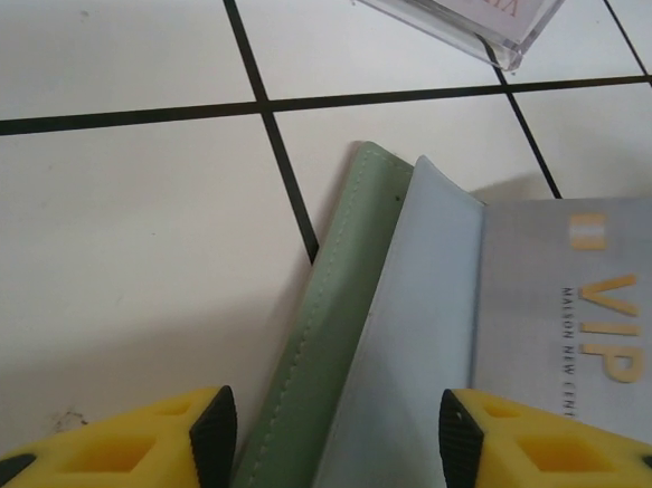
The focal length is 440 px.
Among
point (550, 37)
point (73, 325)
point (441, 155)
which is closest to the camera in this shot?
point (73, 325)

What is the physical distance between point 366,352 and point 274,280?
30 mm

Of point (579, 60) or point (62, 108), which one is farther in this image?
point (579, 60)

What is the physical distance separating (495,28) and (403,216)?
9.8 cm

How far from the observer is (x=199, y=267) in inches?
4.16

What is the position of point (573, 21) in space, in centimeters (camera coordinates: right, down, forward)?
(11.6, -10.4, 20.5)

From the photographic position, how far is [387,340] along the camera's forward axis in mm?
100

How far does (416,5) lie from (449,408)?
0.454 feet

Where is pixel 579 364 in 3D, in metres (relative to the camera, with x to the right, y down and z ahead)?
(0.065, 0.031, 0.111)

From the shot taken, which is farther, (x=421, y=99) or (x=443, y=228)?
(x=421, y=99)

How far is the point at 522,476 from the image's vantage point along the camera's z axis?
0.058 meters

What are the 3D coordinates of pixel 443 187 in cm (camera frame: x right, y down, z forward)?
(3.3, -1.6, 12.2)

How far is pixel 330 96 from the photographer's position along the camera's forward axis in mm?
137

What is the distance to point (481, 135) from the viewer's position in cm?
15.7

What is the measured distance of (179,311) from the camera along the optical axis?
0.101 m

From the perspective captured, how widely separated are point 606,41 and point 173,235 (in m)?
0.222

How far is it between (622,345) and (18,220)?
14.5cm

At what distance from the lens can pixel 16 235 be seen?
0.308 feet

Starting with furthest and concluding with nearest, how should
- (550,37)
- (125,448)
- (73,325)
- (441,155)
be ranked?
(550,37), (441,155), (73,325), (125,448)

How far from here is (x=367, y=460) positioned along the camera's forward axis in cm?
9.2

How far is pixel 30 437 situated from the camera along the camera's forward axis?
0.084 m

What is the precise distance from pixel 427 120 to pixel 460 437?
0.105 m

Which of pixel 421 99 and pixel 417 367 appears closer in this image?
pixel 417 367
